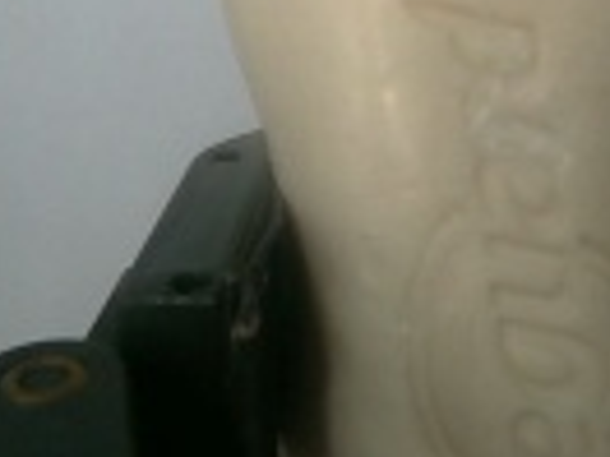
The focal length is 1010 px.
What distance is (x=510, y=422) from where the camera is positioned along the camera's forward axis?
69 mm

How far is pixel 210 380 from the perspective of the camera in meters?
0.070

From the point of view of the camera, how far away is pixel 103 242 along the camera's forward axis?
22.5cm

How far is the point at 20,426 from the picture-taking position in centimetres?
6.6

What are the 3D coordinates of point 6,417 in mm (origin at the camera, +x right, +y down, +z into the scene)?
(-19, 12, 67)

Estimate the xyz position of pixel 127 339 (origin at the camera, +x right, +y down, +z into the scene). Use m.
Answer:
(-0.012, 0.008, 0.071)

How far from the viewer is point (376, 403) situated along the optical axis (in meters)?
0.072

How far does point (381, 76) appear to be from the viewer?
0.214ft

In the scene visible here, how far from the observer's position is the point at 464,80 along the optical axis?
2.49 inches

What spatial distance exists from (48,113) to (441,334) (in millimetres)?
169

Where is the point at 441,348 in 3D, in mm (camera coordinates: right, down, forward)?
(9, 8, 69)

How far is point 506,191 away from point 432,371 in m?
0.014

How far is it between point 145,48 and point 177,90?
0.011 meters

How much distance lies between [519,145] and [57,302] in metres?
0.179

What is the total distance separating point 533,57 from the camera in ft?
0.204

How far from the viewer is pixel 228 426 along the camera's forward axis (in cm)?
7.1
